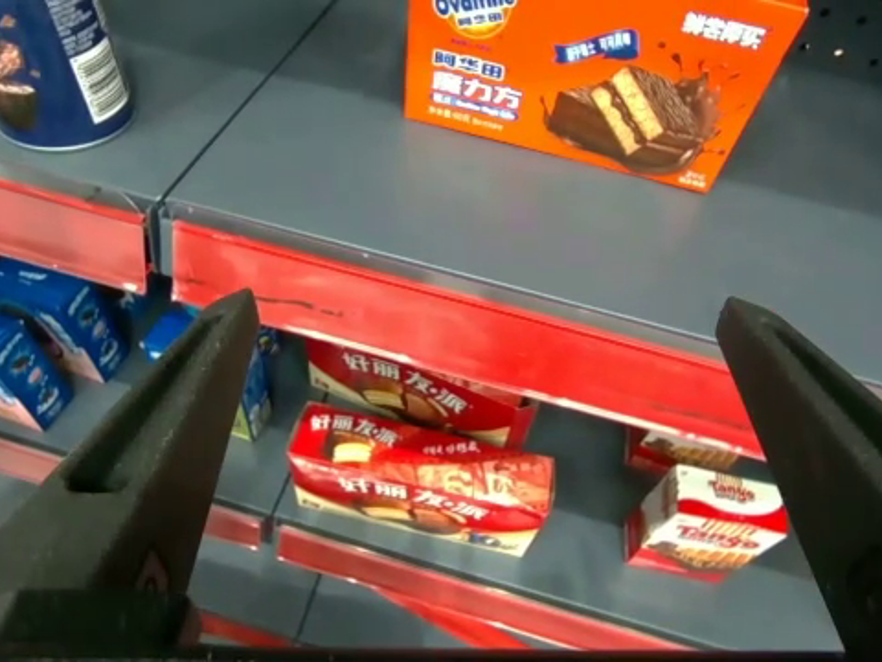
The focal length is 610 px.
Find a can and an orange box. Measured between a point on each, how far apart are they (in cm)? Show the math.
Can: pixel (33, 45), depth ≈ 26.4 cm
Orange box: pixel (618, 83), depth ≈ 29.4 cm
Difference across the image ≈ 26.2 cm
Depth difference = 29.4 - 26.4 = 3.0 cm
Total distance = √(difference across the image² + depth difference²) = √(26.2² + 3.0²) = 26.4 cm
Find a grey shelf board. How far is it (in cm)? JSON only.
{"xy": [862, 230], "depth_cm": 33.6}
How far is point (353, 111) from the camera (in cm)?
34.2
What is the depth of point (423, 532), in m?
0.600
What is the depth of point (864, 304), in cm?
29.9
